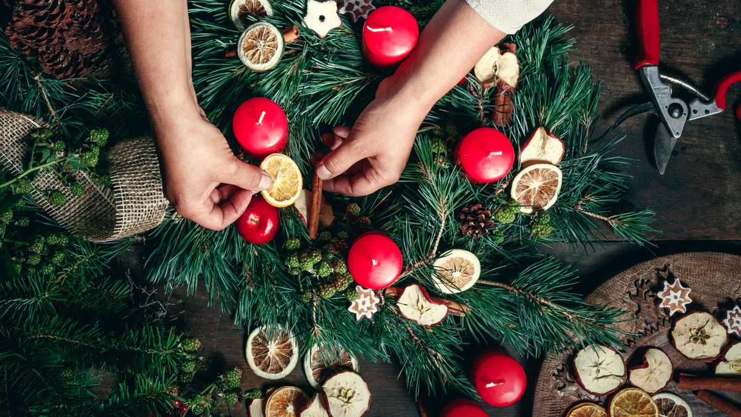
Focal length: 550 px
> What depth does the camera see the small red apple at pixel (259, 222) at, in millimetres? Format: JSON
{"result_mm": 526}
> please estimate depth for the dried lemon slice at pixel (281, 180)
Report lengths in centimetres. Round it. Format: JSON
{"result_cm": 52}
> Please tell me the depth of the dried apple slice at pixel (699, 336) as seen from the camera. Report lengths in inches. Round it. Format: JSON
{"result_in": 24}
